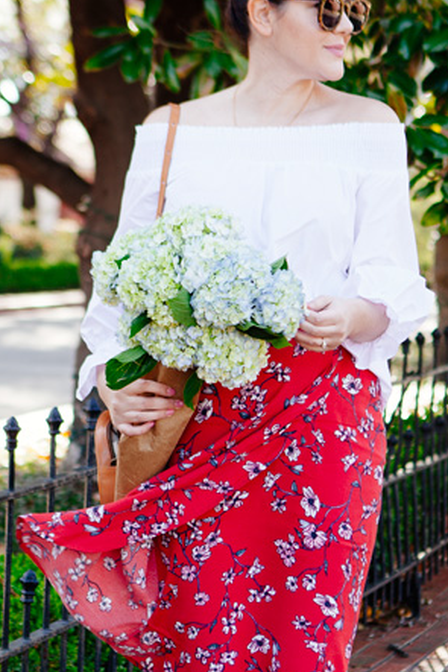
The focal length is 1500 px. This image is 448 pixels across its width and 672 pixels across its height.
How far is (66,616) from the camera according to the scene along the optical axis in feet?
13.2

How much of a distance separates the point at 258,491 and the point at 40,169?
6.23 meters

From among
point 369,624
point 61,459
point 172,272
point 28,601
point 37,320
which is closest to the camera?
point 172,272

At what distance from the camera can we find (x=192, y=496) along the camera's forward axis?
112 inches

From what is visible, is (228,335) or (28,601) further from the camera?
(28,601)

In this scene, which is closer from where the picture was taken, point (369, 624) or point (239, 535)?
point (239, 535)

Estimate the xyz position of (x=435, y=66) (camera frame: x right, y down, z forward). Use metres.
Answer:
(0.84, -1.07, 6.03)

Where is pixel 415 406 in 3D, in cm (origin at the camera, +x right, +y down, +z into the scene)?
(76, 28, 596)

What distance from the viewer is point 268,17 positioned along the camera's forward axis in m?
2.97

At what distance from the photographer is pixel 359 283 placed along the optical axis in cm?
283

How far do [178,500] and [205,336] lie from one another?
396 millimetres

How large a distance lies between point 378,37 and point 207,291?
12.3 feet

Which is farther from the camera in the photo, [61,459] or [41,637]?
[61,459]

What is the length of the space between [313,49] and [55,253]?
36.2m

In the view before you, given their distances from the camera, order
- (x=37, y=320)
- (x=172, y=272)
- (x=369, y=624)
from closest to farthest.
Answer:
1. (x=172, y=272)
2. (x=369, y=624)
3. (x=37, y=320)

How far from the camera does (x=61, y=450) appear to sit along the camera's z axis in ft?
35.1

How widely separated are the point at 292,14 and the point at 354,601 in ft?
3.74

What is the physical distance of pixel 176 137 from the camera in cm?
295

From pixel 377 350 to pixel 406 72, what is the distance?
3.26 m

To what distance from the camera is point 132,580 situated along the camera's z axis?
117 inches

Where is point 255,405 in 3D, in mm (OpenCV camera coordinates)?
(60, 131, 2834)

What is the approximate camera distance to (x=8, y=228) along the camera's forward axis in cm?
3998

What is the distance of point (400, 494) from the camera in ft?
19.5
